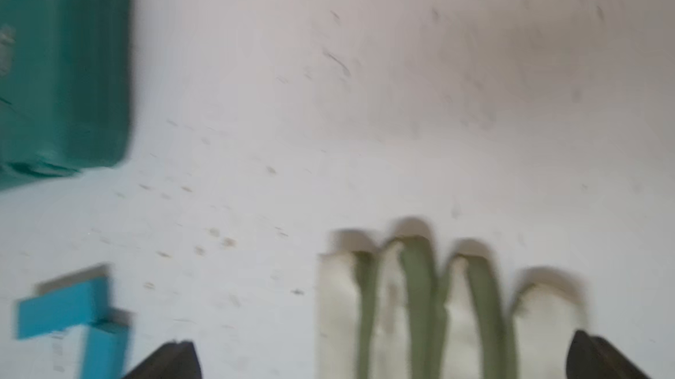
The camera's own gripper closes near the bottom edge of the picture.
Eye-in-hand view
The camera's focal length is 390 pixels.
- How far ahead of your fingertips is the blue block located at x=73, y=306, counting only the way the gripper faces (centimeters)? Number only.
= 15.6
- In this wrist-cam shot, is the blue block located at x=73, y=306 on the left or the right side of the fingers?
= left
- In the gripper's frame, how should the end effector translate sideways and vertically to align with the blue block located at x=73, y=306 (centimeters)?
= left by 23.2, then down by 14.9
